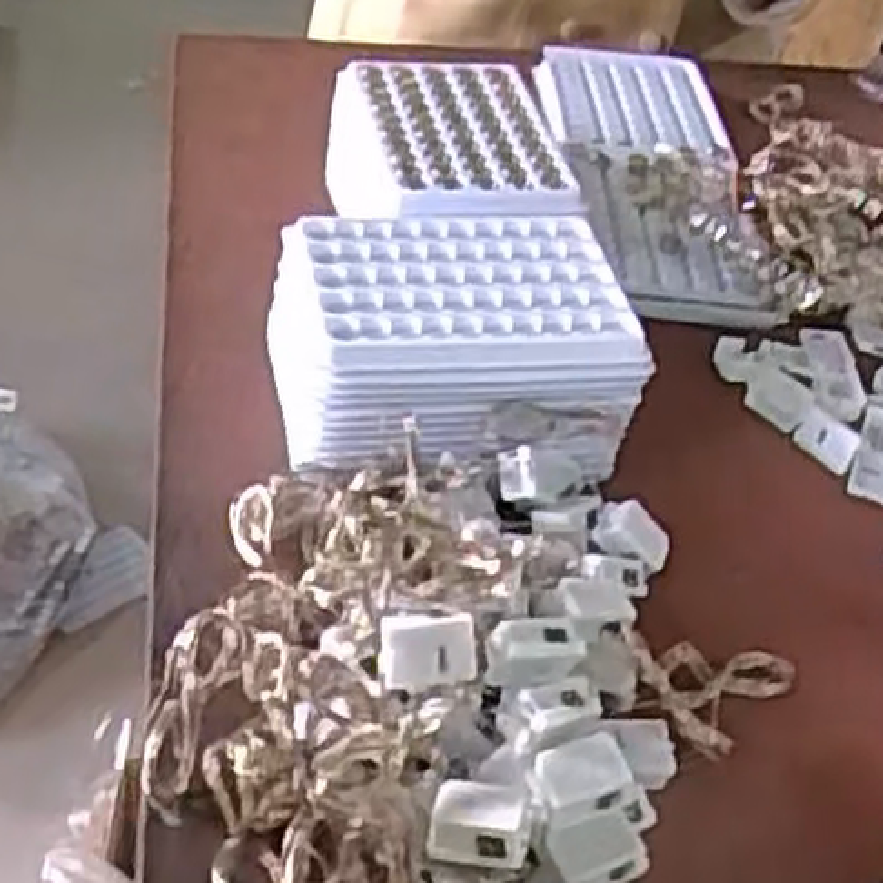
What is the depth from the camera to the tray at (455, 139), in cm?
64.2
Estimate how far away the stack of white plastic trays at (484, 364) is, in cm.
54.1
